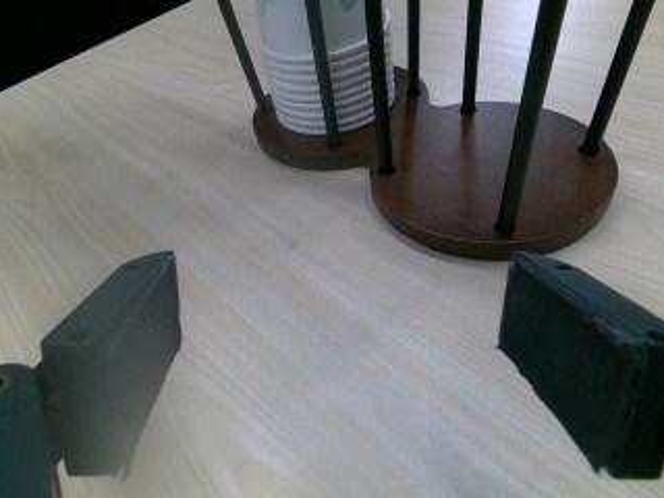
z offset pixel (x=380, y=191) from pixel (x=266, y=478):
0.07 m.
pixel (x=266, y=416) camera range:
0.16 m.
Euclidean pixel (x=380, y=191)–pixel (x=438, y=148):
0.04 m.
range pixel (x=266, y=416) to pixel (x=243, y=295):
0.06 m.
